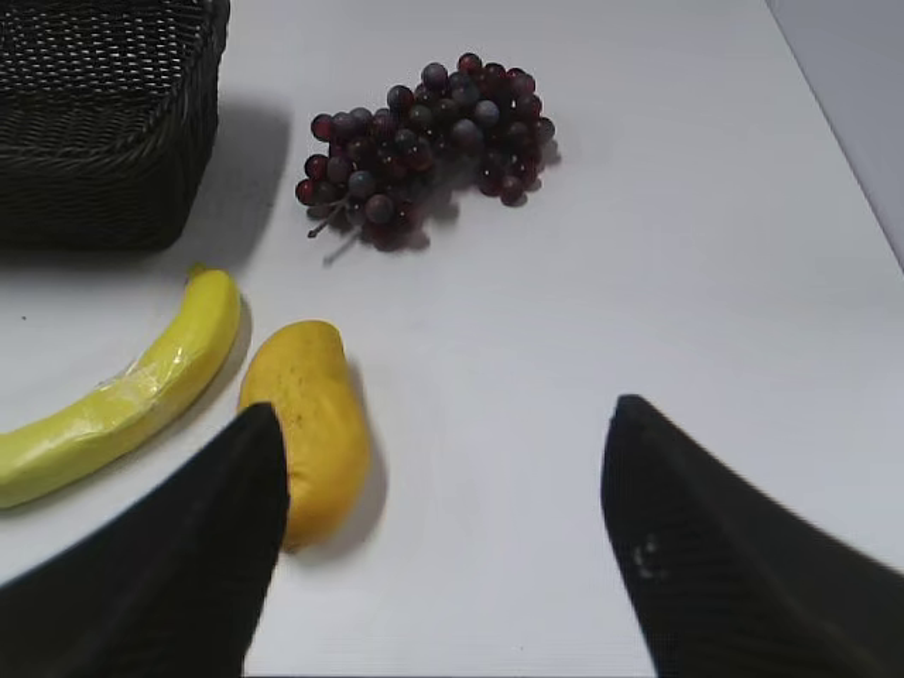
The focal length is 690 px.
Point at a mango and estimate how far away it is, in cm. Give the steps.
Position in the image: (312, 415)
Opposite edges: (276, 332), (338, 525)
Size in the image = √((338 - 276)² + (525 - 332)²) = 203 px
Actual size ≈ 9.8 cm
Depth = focal length × actual size / size in the image = 690 × 9.8 / 203 = 33.3 cm
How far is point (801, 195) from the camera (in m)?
0.448
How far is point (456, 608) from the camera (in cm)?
30.0
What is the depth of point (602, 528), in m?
0.319
